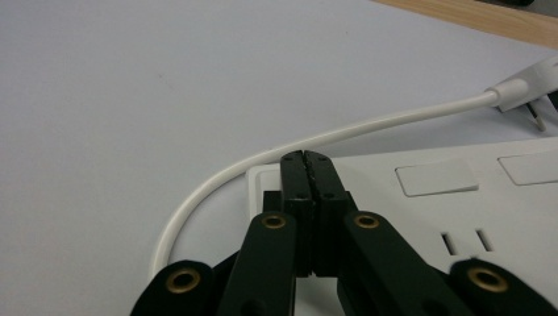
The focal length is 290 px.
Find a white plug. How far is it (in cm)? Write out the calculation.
Pixel: (536, 79)
Endpoints: (521, 71), (533, 99)
Span in pixels = √((533 − 521)² + (99 − 71)²) = 30 px
Physical span ≈ 1.6 cm
Distance = focal length × physical span / span in pixels = 290 × 1.6 / 30 = 15.5 cm
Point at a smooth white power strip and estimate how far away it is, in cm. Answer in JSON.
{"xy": [466, 199], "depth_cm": 10.8}
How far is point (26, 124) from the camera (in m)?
0.178
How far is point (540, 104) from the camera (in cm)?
16.4
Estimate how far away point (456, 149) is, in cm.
12.3
